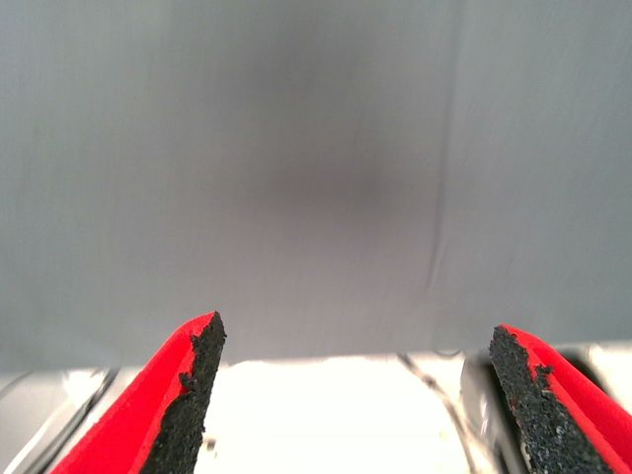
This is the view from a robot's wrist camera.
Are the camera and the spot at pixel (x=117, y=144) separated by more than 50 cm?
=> nope
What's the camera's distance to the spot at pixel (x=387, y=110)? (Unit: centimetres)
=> 18.2 cm
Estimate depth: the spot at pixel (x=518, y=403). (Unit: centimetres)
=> 8.1 cm
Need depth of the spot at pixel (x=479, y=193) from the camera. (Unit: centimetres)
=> 20.7 cm
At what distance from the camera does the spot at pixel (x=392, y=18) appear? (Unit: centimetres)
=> 16.1 cm
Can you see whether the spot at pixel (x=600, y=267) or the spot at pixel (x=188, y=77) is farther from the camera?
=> the spot at pixel (x=600, y=267)
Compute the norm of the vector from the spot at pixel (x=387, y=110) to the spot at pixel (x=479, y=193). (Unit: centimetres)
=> 7.0 cm
